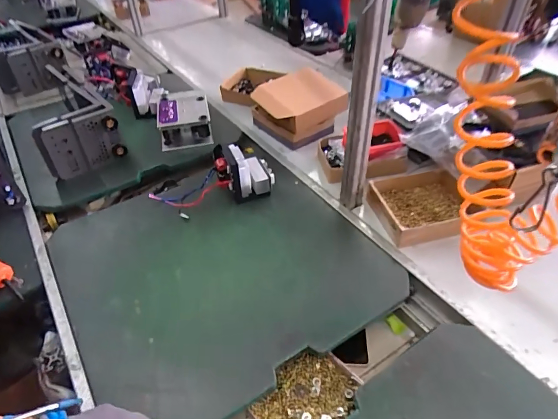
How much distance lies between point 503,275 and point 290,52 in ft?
5.016

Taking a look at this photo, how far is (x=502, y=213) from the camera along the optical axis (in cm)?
59.0

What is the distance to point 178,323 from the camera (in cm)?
76.9

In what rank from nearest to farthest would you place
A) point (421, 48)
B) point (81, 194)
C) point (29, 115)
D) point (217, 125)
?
1. point (81, 194)
2. point (217, 125)
3. point (29, 115)
4. point (421, 48)

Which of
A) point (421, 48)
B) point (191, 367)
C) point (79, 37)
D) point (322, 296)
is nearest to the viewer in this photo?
point (191, 367)

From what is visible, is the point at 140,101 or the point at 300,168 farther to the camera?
the point at 140,101

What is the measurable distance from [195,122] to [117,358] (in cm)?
73.7

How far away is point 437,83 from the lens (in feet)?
4.304

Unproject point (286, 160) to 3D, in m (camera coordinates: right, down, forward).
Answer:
(0.022, -0.138, 1.124)

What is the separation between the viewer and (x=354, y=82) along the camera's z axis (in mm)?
751

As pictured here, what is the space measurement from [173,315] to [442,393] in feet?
1.646

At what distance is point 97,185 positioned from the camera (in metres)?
1.113

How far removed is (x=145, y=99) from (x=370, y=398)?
1.203 meters

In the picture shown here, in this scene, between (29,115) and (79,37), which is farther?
(79,37)

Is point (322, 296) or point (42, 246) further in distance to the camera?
point (42, 246)

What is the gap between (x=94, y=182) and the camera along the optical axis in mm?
1115

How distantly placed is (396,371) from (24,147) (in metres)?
1.491

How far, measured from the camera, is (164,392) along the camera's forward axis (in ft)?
2.131

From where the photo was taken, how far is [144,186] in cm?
115.4

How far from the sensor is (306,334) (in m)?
0.707

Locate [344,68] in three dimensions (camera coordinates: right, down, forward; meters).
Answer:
(0.255, -0.542, 1.542)

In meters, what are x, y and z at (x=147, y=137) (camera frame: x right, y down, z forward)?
(-0.431, -0.236, 1.314)

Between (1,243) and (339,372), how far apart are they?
0.914 m
